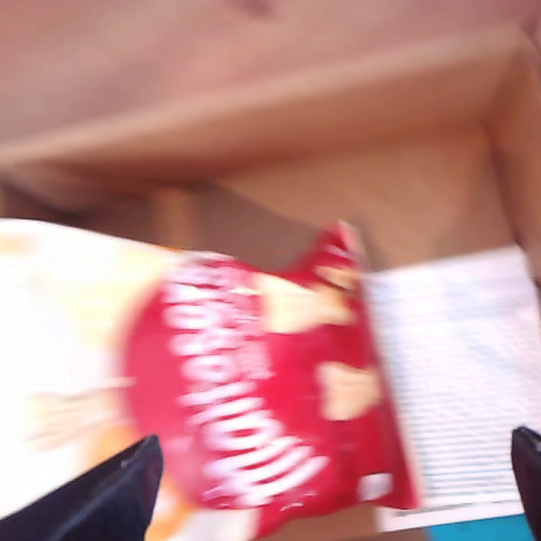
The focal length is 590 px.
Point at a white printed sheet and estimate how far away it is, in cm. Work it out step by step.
Pixel: (463, 379)
Edge pixels: (444, 260), (477, 518)
Apparent size = sqrt((477 - 444)^2 + (518 - 260)^2) = 260 px
Physical size: about 9.6 cm
Distance = focal length * physical size / apparent size = 590 * 9.6 / 260 = 21.8 cm
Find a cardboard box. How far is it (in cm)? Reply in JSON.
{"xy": [437, 170], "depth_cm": 21.8}
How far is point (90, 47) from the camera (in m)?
0.235
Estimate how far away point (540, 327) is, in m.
0.214
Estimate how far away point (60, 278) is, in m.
0.175
